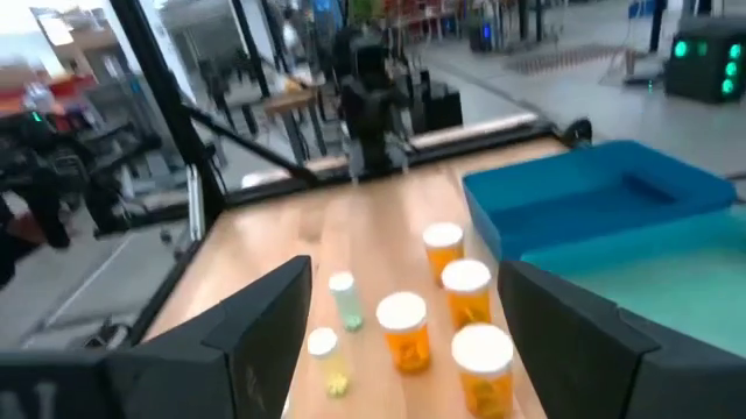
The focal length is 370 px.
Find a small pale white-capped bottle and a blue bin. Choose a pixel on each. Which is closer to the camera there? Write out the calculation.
Small pale white-capped bottle: at (343, 289), depth ≈ 38.8 cm
Blue bin: at (578, 196), depth ≈ 53.3 cm
Compare the depths: 38.8 < 53.3
Closer: small pale white-capped bottle
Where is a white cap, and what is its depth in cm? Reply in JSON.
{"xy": [480, 343], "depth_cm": 28.3}
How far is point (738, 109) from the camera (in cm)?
217.6
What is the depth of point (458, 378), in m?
0.33
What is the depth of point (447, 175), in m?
0.68
